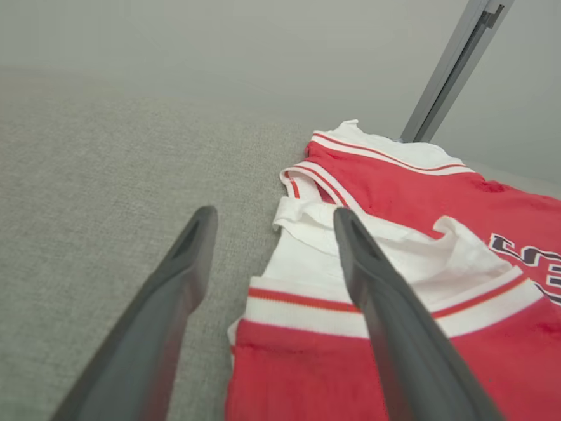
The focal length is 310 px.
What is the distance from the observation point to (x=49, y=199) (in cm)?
18.2

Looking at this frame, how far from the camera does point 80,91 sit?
291mm

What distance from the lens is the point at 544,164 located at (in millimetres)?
628

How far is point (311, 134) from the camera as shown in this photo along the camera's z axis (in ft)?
0.997

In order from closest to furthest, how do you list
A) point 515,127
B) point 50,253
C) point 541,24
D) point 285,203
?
1. point 50,253
2. point 285,203
3. point 541,24
4. point 515,127

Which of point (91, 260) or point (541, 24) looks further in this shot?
point (541, 24)

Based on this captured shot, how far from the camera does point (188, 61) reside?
0.587 m

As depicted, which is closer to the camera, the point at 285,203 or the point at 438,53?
the point at 285,203

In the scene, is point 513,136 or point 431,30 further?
point 513,136

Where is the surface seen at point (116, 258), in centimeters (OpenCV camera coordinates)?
(-8.4, 2.4, 16.1)

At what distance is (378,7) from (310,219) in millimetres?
462

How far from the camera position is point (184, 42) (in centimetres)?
56.3

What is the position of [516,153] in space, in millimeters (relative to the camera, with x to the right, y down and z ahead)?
(492, -118, 623)

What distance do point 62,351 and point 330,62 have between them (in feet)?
1.847

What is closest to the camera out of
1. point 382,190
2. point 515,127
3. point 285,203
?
point 285,203

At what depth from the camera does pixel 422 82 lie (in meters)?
0.554

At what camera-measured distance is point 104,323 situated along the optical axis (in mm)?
137

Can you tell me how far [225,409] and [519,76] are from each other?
684 mm

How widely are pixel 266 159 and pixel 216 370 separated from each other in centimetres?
16.3

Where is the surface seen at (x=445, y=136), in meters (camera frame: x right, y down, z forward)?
(0.339, -0.153, 0.626)

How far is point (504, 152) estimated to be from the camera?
0.626 meters

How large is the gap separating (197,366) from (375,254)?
9.3 cm

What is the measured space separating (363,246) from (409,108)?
58.8 cm
